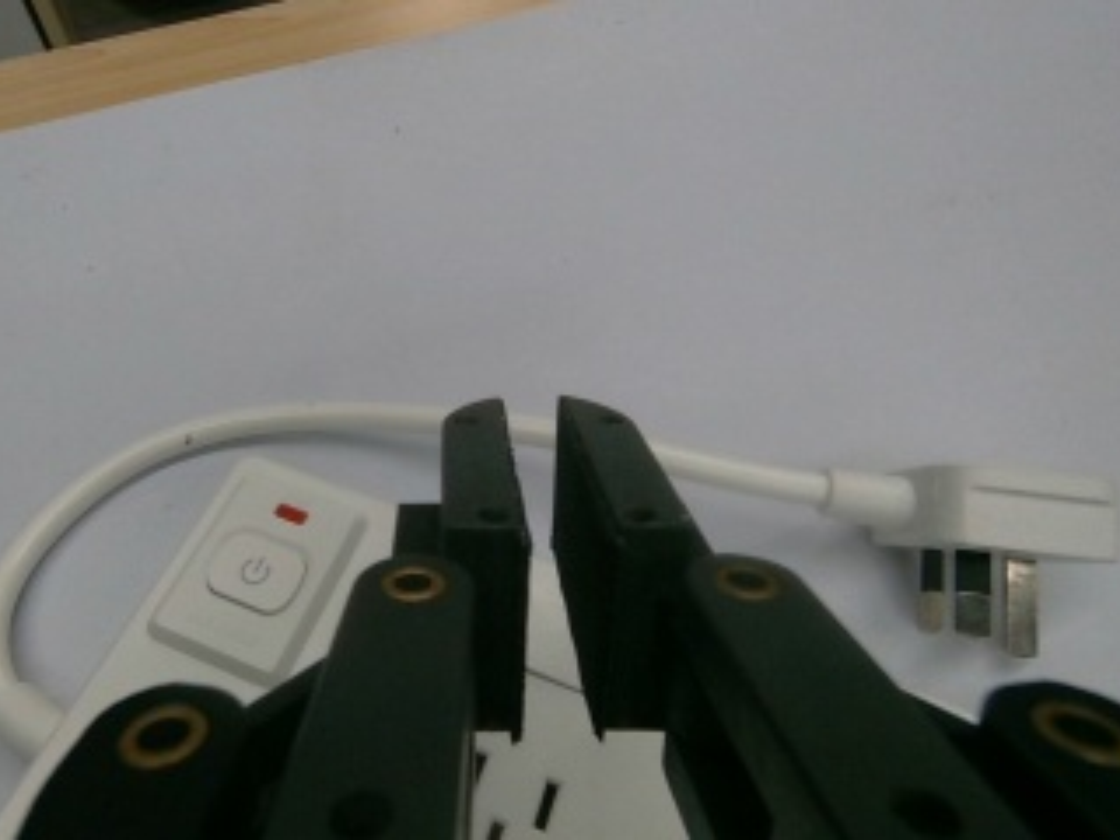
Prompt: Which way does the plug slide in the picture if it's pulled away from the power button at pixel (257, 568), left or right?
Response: Right.

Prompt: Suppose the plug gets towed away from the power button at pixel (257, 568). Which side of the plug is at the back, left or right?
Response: Left.

